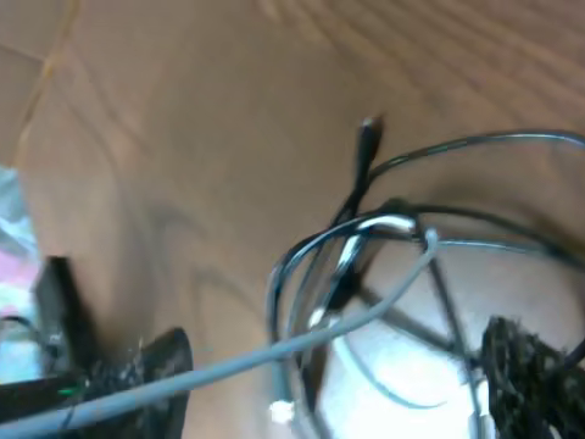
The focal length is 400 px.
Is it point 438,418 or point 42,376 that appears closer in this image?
point 438,418

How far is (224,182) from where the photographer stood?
343 mm

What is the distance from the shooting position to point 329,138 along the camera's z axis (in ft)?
0.895

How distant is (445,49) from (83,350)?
1.459 ft

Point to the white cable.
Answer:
(245, 357)

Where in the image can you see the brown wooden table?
[184,145]

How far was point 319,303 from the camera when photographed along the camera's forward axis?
25.7cm

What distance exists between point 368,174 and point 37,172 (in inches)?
24.91

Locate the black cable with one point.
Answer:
(525, 138)

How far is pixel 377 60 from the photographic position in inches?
10.10

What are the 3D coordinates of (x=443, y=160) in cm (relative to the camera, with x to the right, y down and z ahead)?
(8.5, -3.3, 21.5)

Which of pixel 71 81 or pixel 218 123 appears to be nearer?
pixel 218 123

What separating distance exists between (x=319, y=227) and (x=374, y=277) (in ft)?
0.176

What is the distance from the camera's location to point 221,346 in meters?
0.314

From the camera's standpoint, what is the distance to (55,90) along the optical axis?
68.3 centimetres

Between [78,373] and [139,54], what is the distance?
36.6cm

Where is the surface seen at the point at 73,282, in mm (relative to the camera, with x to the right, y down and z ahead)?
(-270, 78, 515)

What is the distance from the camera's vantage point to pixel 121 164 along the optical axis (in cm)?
47.9

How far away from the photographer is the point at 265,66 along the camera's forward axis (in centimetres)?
33.2
